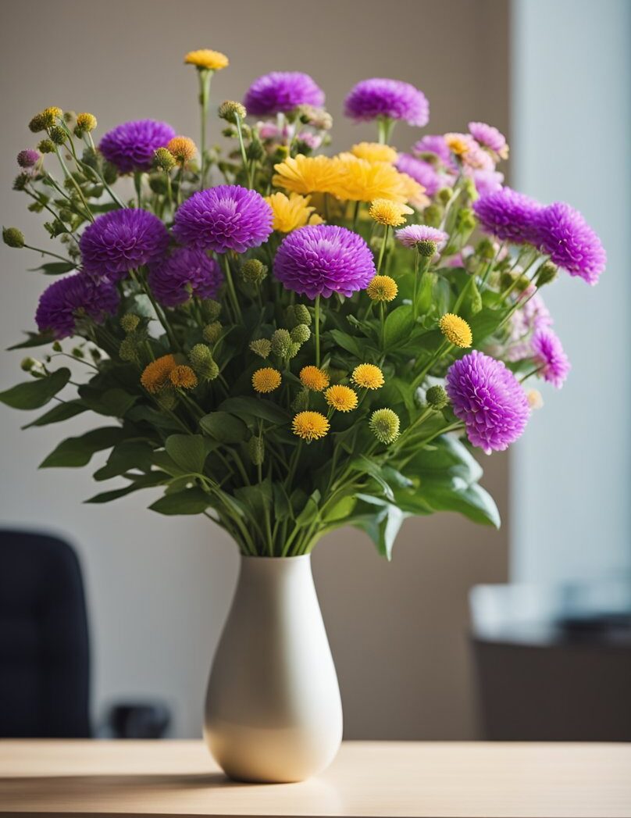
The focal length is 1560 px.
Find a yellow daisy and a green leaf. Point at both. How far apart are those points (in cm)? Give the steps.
Yellow daisy: pixel (307, 174), depth ≈ 140.5 cm
Green leaf: pixel (83, 448), depth ≈ 149.1 cm
Difference across the image ≈ 32.7 cm
Depth difference = 149.1 − 140.5 = 8.6 cm
Total distance = √(difference across the image² + depth difference²) = √(32.7² + 8.6²) = 33.8 cm
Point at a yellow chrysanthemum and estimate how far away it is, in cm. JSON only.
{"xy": [367, 180], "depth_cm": 140.6}
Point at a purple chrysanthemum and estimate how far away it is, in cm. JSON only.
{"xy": [487, 401], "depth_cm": 134.3}
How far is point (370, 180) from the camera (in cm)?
140.7
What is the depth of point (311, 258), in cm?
132.1
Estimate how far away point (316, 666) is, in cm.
145.8
